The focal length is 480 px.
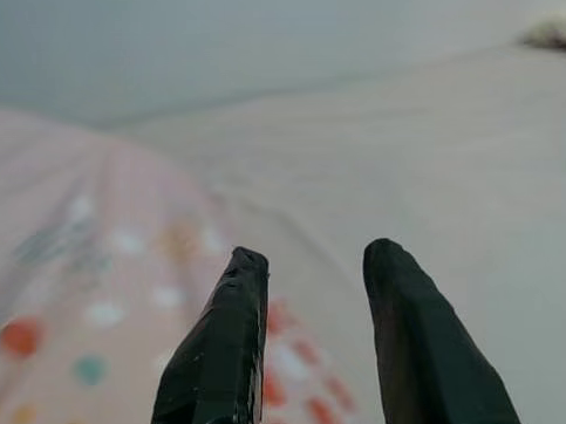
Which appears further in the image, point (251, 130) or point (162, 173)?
point (251, 130)

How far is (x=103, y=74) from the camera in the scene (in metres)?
0.81

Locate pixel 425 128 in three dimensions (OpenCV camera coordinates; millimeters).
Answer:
(245, -143, 829)

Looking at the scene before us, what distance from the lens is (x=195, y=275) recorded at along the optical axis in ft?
1.00

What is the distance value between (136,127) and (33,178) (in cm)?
52.1

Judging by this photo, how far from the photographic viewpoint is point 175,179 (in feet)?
1.44

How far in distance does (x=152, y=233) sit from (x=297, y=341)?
0.12 meters

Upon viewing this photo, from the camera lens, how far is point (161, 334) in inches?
9.48

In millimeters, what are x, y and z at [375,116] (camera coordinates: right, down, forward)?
(163, -167, 847)

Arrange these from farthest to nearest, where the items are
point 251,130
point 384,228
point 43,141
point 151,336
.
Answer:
point 251,130, point 384,228, point 43,141, point 151,336

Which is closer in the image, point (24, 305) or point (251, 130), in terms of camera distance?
point (24, 305)

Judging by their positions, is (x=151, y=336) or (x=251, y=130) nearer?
(x=151, y=336)

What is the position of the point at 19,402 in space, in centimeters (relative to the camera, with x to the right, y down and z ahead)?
(-9.7, 7.0, 17.1)

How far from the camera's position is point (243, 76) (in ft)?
2.91

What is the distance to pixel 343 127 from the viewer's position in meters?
0.82

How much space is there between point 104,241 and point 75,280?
4.4 cm

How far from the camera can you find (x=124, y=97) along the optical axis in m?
0.83

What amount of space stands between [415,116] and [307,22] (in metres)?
0.27

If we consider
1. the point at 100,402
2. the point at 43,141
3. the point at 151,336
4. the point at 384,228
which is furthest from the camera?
the point at 384,228

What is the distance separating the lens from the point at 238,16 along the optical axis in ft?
2.78

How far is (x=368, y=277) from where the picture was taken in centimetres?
10.5

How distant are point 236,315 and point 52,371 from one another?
0.494 ft

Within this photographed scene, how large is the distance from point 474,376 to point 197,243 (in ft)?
0.96
